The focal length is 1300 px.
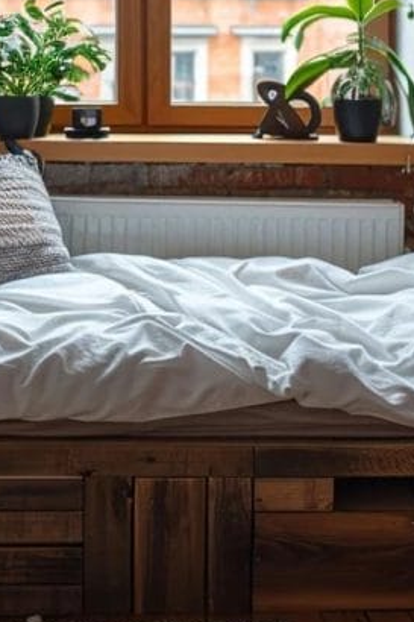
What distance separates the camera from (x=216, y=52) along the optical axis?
13.4 ft

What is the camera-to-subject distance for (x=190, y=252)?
383 cm

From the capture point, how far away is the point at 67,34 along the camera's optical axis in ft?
12.2

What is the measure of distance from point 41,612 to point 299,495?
57 centimetres

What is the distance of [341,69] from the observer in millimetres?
3949

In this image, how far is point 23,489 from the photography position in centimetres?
264

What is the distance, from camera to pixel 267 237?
3.83 meters

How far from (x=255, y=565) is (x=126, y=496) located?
11.7 inches

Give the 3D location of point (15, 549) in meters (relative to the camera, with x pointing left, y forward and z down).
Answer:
(0.38, 2.67, 0.47)

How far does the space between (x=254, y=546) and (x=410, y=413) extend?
42 centimetres

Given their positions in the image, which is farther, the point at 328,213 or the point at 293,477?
the point at 328,213

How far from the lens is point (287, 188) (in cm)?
396

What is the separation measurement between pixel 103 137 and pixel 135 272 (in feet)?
2.28

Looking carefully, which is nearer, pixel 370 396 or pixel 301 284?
pixel 370 396

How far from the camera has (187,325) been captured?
109 inches

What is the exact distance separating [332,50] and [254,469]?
182 centimetres

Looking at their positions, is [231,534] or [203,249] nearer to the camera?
[231,534]

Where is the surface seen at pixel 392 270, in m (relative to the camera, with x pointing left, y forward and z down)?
(-0.48, 3.41, -0.11)

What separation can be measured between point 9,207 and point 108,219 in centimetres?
55

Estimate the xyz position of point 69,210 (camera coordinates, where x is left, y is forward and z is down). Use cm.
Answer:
(40, 377, -29)

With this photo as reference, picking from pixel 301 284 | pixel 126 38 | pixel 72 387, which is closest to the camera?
pixel 72 387

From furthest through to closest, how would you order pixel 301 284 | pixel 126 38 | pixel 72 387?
pixel 126 38 > pixel 301 284 > pixel 72 387

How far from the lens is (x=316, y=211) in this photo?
3.82 m
